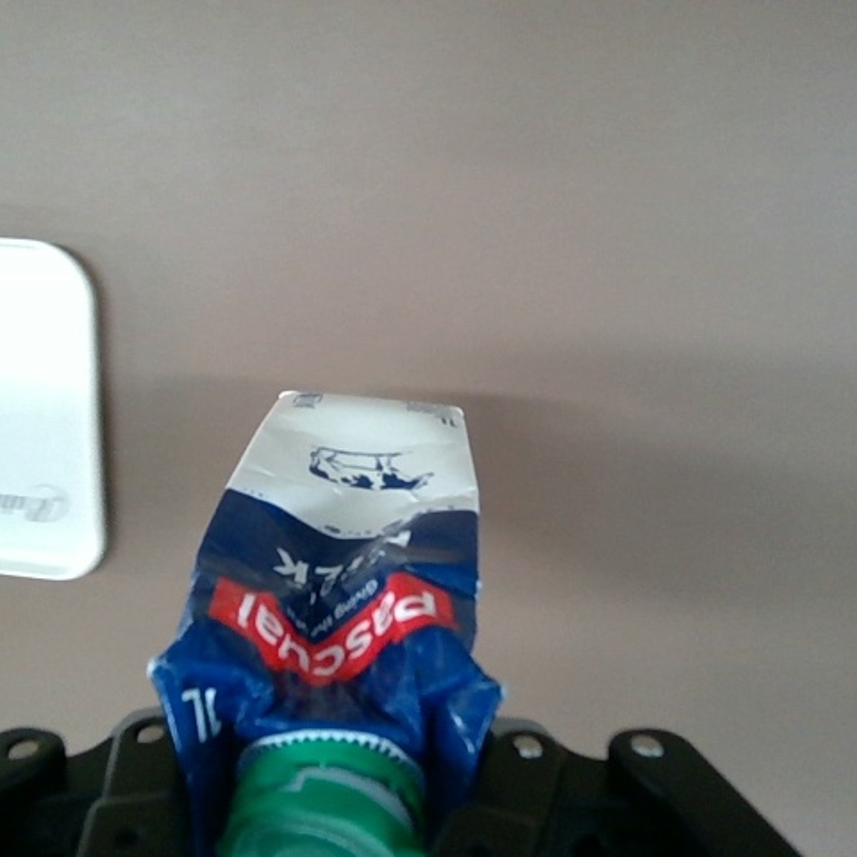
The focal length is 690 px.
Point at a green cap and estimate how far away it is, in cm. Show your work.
Position in the image: (322, 793)
Endpoints: (236, 793), (422, 793)
Size in the image = 422 − 236 = 186 px
Real size ≈ 2.7 cm
Depth = focal length × real size / size in the image = 690 × 2.7 / 186 = 10.0 cm
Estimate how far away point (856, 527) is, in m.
0.405
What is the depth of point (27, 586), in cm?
47.0
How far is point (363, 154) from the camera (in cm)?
37.7
